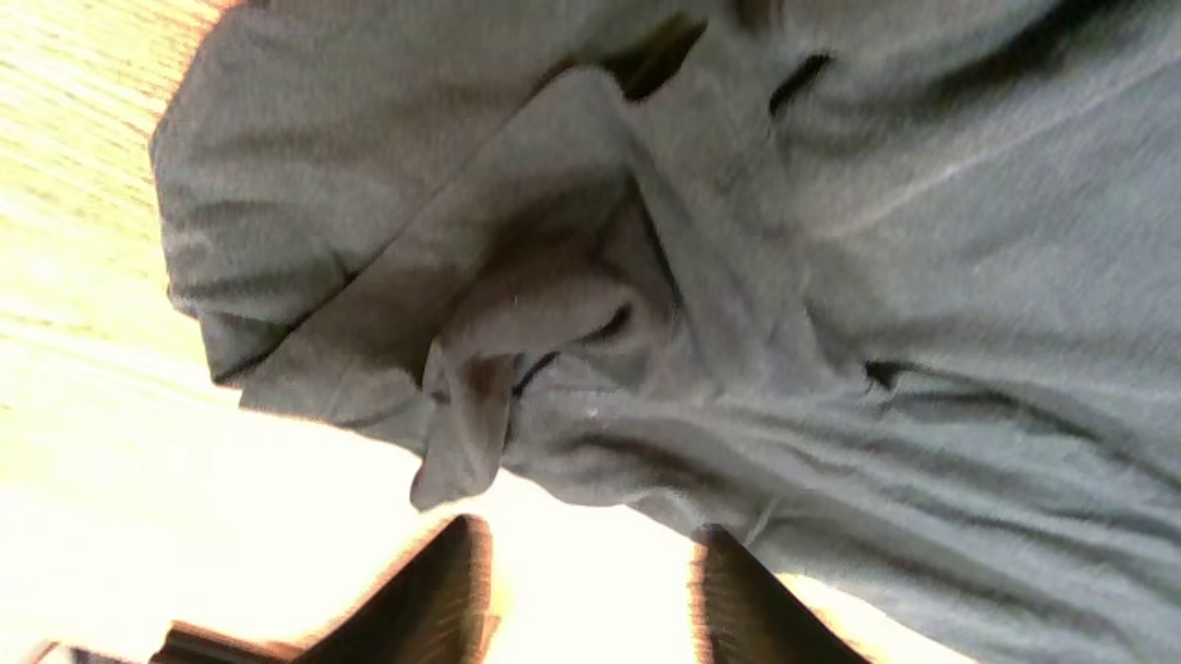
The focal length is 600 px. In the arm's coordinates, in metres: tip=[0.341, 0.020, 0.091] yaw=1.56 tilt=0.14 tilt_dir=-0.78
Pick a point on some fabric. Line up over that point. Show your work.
Fabric: pixel (720, 260)
Spot straight below the gripper: (617, 320)
Offset right in the picture ≈ 0.026 m
Offset up in the picture ≈ 0.015 m
Picture right, in the arm's axes = (cos(yaw), sin(yaw)) = (cos(1.56), sin(1.56)) = (0.011, 1.000)
Picture up, in the arm's axes = (-sin(yaw), cos(yaw)) = (-1.000, 0.011)
Move = offset right × picture right + offset up × picture up = 0.026 × (0.011, 1.000) + 0.015 × (-1.000, 0.011) = (-0.015, 0.026) m
New position = tip + move = (0.341, 0.020) + (-0.015, 0.026) = (0.326, 0.046) m
Distance to move = √((-0.015)² + 0.026²) = 0.030 m
Lined up already (within 0.02 m)? 0.030 ≥ 0.02, so no
